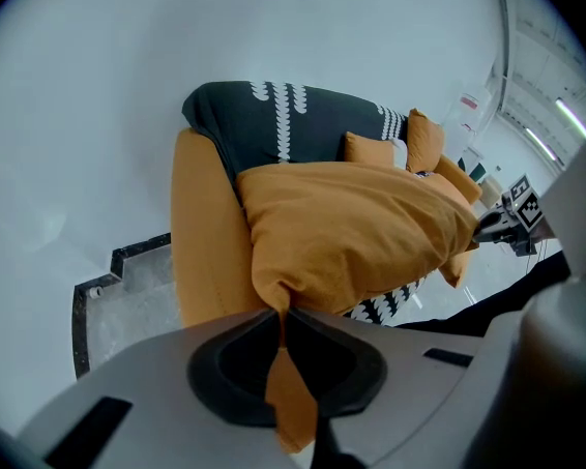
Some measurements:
Please tell me the depth of the point at [153, 152] as seen from the camera. Reply in plain English. Measured from the camera, the point at [153, 152] is 34.2cm away.
Depth of the point at [195, 99] from the viewer? Reply in plain English. Looking through the camera, the point at [195, 99] is about 28.0cm away.
how far is it the point at [153, 152] to the point at [195, 99]
Reply in plain English. The point at [153, 152] and the point at [195, 99] are 21.4cm apart.
depth from camera for the point at [359, 101]
Reply in plain English. The picture puts the point at [359, 101] at a depth of 52.3cm.
Hey, which is nearer the camera, the point at [160, 167] or the point at [327, 109]? Reply in plain English. Between the point at [327, 109] and the point at [160, 167], the nearer to the camera turns out to be the point at [160, 167].
